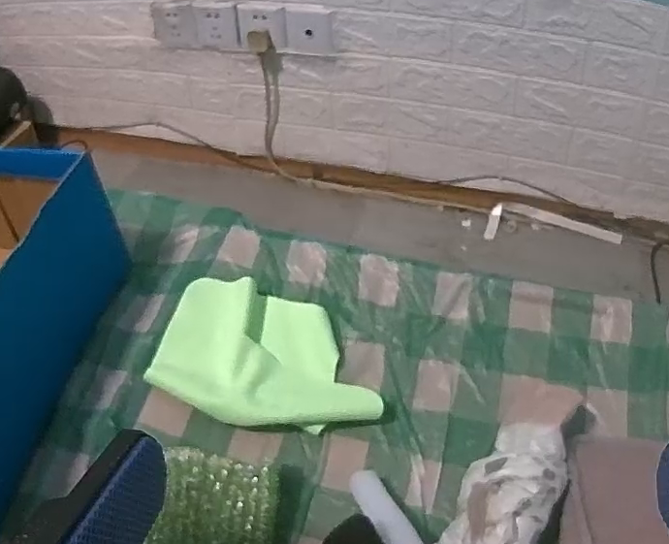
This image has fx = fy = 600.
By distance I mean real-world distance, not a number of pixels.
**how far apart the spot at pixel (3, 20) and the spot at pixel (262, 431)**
1156 mm

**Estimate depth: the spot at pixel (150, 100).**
1099 mm

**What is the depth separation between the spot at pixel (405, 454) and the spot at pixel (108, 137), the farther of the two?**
851 mm

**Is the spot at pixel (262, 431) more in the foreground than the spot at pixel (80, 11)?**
Yes

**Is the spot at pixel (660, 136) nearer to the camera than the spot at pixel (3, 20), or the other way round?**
The spot at pixel (660, 136)

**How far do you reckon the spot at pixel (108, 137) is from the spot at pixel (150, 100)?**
172 mm

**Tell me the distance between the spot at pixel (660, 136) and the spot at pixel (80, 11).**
1037 mm

